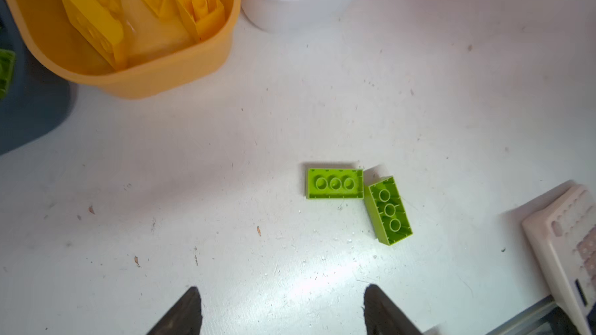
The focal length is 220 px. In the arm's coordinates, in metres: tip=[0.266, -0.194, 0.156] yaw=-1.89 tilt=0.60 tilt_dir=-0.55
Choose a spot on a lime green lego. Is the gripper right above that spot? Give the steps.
Lime green lego: at (382, 199)
Going straight down, the gripper lands at: (256, 242)
Offset right in the image ≈ 0.138 m
Offset up in the image ≈ 0.041 m
Image right, in the arm's axes = (cos(yaw), sin(yaw)) = (cos(-1.89), sin(-1.89)) = (-0.314, -0.949)
Image up, in the arm's axes = (-sin(yaw), cos(yaw)) = (0.949, -0.314)
Move = offset right × image right + offset up × image up = 0.138 × (-0.314, -0.949) + 0.041 × (0.949, -0.314) = (-0.004, -0.144) m
Target = tip + move = (0.266, -0.194) + (-0.004, -0.144) = (0.262, -0.338) m
Distance to move = √((-0.004)² + (-0.144)²) = 0.144 m
Lined up (within 0.02 m)? 0.144 ≥ 0.02, so no
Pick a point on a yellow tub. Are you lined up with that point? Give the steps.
Yellow tub: at (168, 60)
Going straight down, the gripper lands at: (256, 242)
Offset right in the image ≈ -0.074 m
Offset up in the image ≈ 0.143 m
Image right, in the arm's axes = (cos(yaw), sin(yaw)) = (cos(-1.89), sin(-1.89)) = (-0.314, -0.949)
Image up, in the arm's axes = (-sin(yaw), cos(yaw)) = (0.949, -0.314)
Move = offset right × image right + offset up × image up = -0.074 × (-0.314, -0.949) + 0.143 × (0.949, -0.314) = (0.159, 0.025) m
Target = tip + move = (0.266, -0.194) + (0.159, 0.025) = (0.425, -0.169) m
Distance to move = √(0.159² + 0.025²) = 0.161 m
Lined up (within 0.02 m)? 0.161 ≥ 0.02, so no
